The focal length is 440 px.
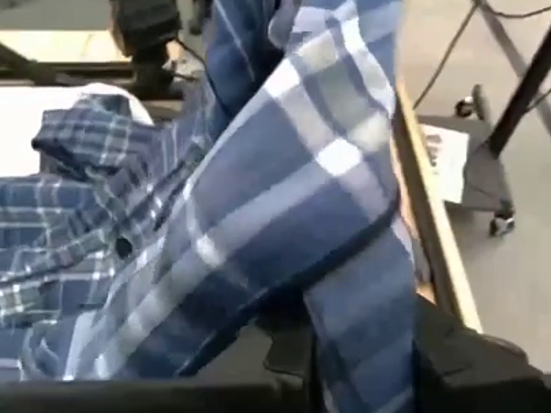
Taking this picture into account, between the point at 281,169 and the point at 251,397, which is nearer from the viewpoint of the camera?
the point at 251,397

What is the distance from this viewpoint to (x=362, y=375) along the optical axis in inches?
2.92

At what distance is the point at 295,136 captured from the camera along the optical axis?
8.3 centimetres

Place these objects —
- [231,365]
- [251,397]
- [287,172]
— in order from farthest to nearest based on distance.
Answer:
1. [287,172]
2. [231,365]
3. [251,397]

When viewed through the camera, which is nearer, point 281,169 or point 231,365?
point 231,365

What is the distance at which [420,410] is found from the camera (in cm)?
6.6

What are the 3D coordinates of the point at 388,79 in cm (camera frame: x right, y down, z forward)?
(2.2, -2.4, 8.3)

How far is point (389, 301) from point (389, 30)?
0.05 metres

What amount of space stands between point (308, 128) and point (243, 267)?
0.095 ft

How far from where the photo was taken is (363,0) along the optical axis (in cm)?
8.8

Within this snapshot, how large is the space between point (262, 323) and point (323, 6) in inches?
2.51

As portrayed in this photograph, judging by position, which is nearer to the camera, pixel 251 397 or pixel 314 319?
pixel 251 397

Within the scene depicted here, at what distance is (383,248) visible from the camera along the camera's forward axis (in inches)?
3.13

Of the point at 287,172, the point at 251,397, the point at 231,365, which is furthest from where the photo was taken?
the point at 287,172

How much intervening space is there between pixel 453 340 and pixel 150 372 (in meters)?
0.07

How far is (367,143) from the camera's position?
0.08 metres

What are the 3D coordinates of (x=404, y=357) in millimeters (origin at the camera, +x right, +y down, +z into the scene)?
(21, 24, 69)

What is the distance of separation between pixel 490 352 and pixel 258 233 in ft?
0.14

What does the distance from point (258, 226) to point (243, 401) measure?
0.05 metres

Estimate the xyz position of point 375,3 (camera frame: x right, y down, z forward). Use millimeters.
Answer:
(20, -41, 88)

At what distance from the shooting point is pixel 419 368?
0.215ft

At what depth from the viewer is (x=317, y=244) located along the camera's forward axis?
0.08 meters

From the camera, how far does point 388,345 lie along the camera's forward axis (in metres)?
0.07
